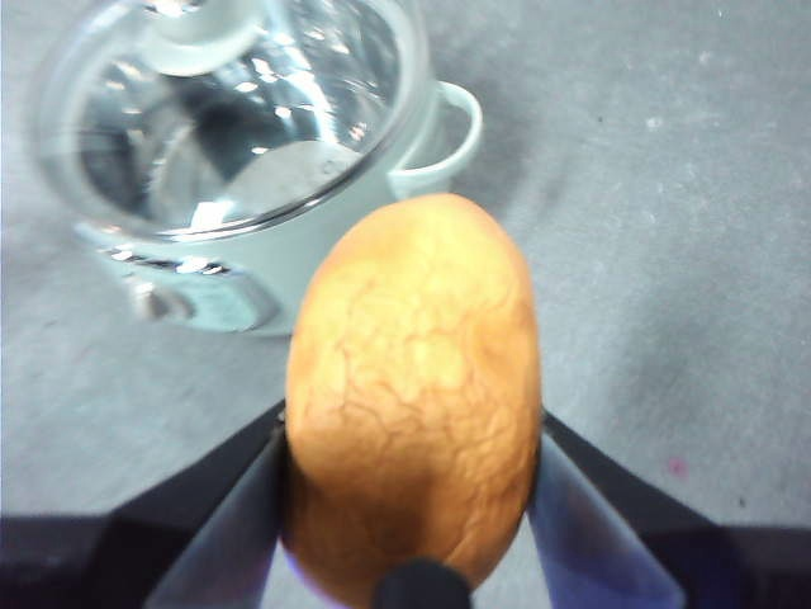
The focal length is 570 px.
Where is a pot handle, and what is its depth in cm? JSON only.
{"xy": [418, 180], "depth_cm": 31.0}
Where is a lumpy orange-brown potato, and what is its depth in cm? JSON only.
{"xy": [415, 364], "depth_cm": 9.2}
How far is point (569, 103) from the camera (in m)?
0.47
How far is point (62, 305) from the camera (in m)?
0.45
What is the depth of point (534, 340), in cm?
10.7
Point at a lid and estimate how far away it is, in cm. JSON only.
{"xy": [195, 117], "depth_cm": 42.7}
